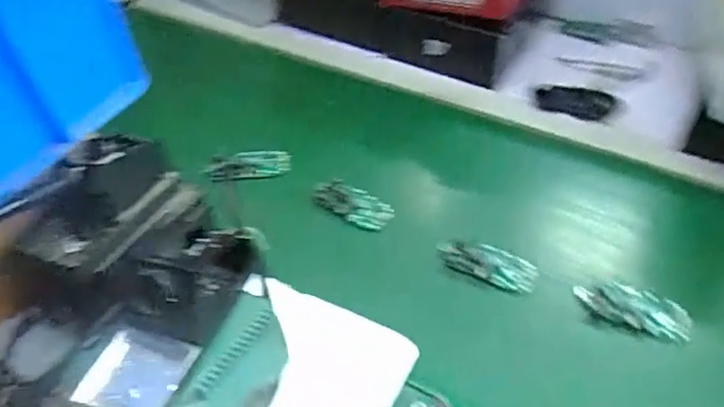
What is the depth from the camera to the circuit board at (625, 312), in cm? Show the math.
Opposite edges: (573, 294), (692, 326)
True size parallel to the image plane: about 12.2 cm
Size in the image = sqrt((692 - 573)^2 + (326 - 294)^2) = 123 px
Focal length: about 610 px
Depth = focal length * true size / size in the image = 610 * 12.2 / 123 = 60.5 cm
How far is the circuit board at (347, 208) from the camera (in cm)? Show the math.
Opposite edges: (317, 185), (386, 224)
True size parallel to the image plane: about 9.3 cm
Size in the image = sqrt((386 - 317)^2 + (224 - 185)^2) = 79 px
Depth = focal length * true size / size in the image = 610 * 9.3 / 79 = 71.8 cm
